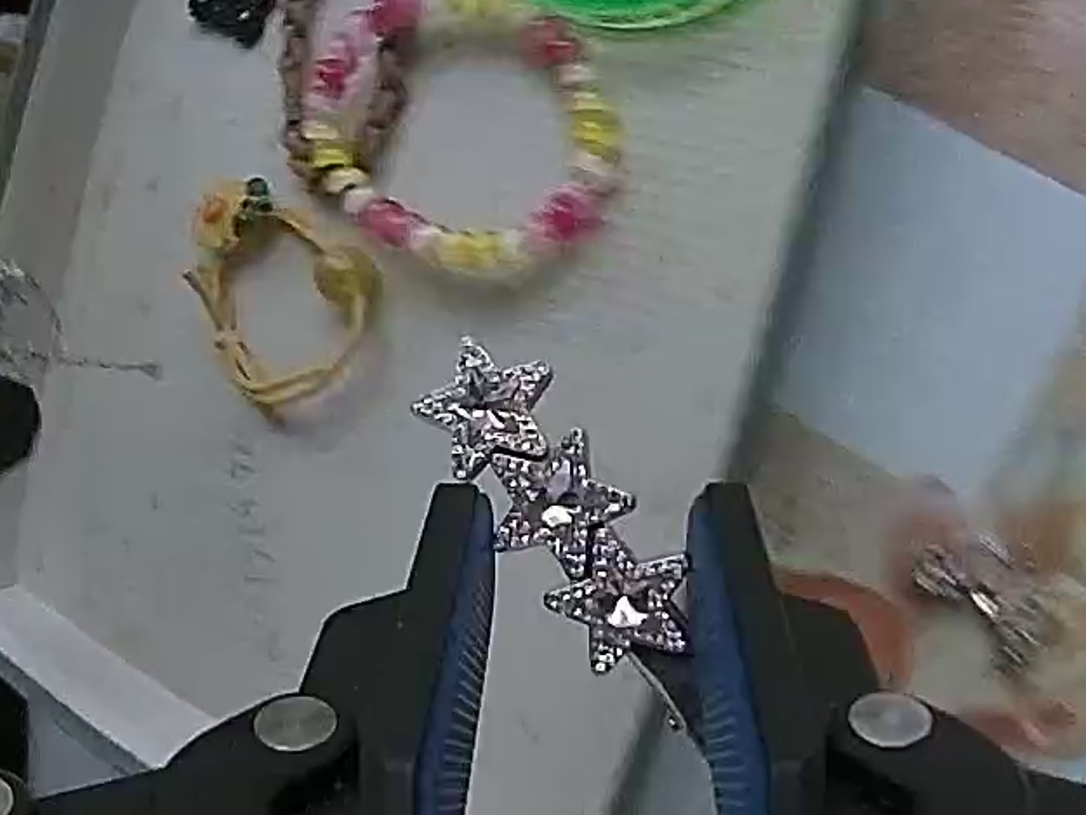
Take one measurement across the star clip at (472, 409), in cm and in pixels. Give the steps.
True size ≈ 1.6 cm
Opposite edges: (412, 409), (532, 409)
Apparent size = 532 - 412 = 120 px
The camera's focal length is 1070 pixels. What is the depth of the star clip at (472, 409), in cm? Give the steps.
Depth = focal length * true size / apparent size = 1070 * 1.6 / 120 = 14.3 cm
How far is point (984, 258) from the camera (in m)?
0.200
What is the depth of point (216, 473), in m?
0.260
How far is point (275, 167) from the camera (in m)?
0.261
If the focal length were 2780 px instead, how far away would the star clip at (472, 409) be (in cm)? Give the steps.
Depth = focal length * true size / apparent size = 2780 * 1.6 / 120 = 37.1 cm
